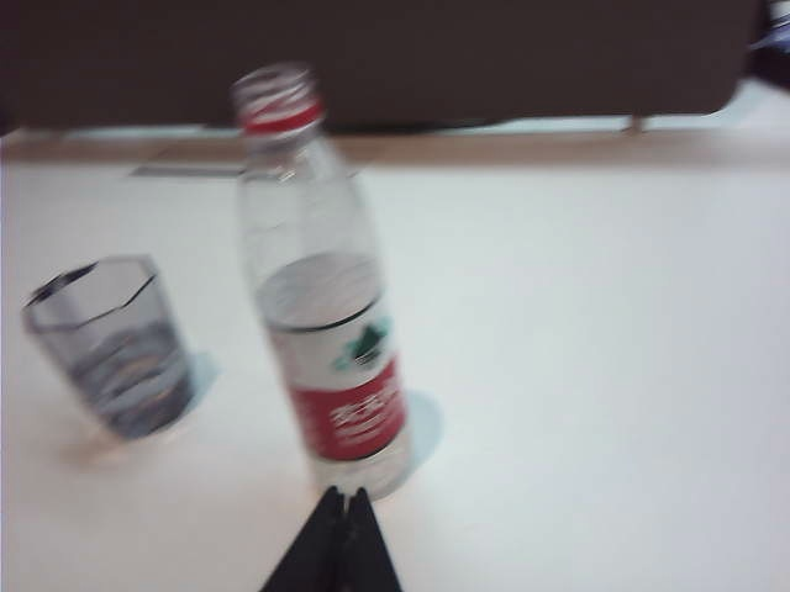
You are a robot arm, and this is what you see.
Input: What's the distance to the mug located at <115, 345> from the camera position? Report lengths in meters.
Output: roughly 0.352 m
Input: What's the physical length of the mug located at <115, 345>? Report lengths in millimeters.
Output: roughly 125 mm
